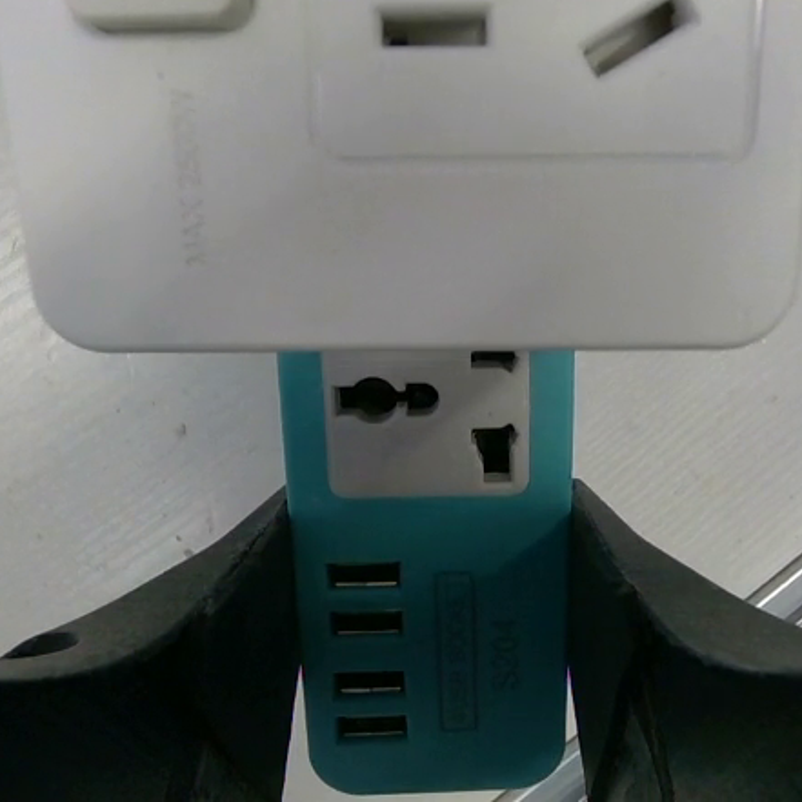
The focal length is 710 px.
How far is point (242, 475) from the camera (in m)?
0.20
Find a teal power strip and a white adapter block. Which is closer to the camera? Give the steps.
Teal power strip: at (430, 597), depth ≈ 12.0 cm
White adapter block: at (491, 137), depth ≈ 7.2 cm
Comparison: 7.2 < 12.0
Closer to the camera: white adapter block
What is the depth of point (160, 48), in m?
0.07
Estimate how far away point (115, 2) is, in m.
0.07
